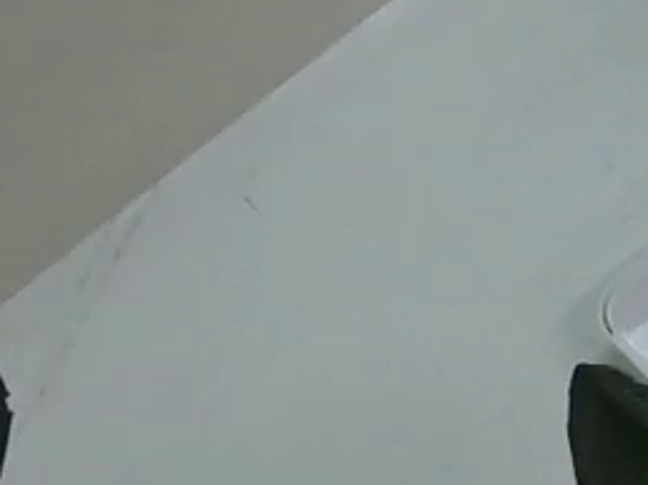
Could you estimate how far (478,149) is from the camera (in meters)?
0.544

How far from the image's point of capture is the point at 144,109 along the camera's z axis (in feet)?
1.967

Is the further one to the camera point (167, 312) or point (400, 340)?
point (167, 312)

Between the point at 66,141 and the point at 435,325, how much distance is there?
24.9 centimetres

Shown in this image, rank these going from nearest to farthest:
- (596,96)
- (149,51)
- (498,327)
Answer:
(498,327)
(596,96)
(149,51)

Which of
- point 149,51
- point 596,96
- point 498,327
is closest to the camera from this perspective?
point 498,327

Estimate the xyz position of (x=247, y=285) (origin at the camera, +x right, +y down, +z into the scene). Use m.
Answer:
(-0.044, 0.025, 0.569)

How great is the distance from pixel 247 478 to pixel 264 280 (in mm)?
116

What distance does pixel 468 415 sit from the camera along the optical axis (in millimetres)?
475

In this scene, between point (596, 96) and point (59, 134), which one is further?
point (59, 134)

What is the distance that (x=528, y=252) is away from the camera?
502mm

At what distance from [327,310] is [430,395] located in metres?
0.081

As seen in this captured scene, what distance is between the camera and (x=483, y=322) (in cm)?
49.4

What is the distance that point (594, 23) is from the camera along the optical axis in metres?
0.549

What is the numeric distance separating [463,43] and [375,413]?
0.227 meters

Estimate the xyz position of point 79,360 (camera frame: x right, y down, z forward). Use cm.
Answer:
(-14.9, 7.2, 59.7)

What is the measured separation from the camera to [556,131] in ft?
1.729

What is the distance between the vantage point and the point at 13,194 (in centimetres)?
59.8

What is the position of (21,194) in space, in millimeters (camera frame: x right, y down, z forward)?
(-185, -29, 601)

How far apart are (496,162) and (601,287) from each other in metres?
0.097

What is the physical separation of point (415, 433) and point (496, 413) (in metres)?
0.041

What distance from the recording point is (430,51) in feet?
1.937
